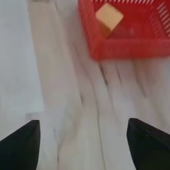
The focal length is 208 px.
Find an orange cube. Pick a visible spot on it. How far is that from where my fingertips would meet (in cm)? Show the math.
Where the fingertips would meet: at (84, 128), depth ≈ 10.9 cm
Orange cube: at (108, 16), depth ≈ 25.1 cm
Ahead = object depth - fingertip depth = 25.1 - 10.9 = 14.2 cm
Right of the fingertips ≈ 4.4 cm
Down from the fingertips ≈ -11.1 cm
Total distance = √(ahead² + right² + down²) = √(14.2² + 4.4² + (-11.1)²) = 18.6 cm
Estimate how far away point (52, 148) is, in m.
0.211
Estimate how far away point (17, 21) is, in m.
0.256
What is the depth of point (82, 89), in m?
0.243
